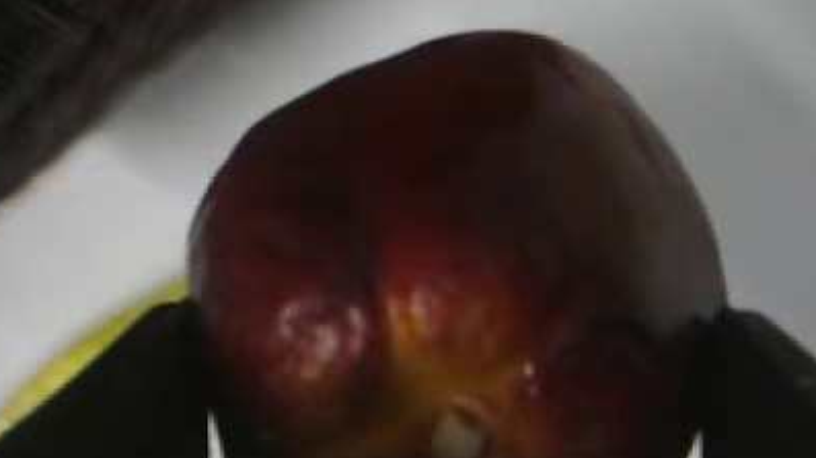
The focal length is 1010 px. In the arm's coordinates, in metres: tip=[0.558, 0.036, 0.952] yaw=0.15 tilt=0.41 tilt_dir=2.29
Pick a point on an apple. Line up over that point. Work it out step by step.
Apple: pixel (455, 331)
Going straight down, the gripper lands at: (456, 387)
Error right in the picture ≈ 0.005 m
Error up in the picture ≈ 0.011 m
Picture right, in the arm's axes = (cos(yaw), sin(yaw)) = (cos(0.15), sin(0.15)) = (0.989, 0.149)
Picture up, in the arm's axes = (-sin(yaw), cos(yaw)) = (-0.149, 0.989)
Move = error right × picture right + error up × picture up = 0.005 × (0.989, 0.149) + 0.011 × (-0.149, 0.989) = (0.003, 0.012) m
Target = tip + move = (0.558, 0.036) + (0.003, 0.012) = (0.561, 0.048) m
Distance to move = √(0.003² + 0.012²) = 0.012 m
Lined up to begin with (within 0.02 m)? 0.012 < 0.02, so yes
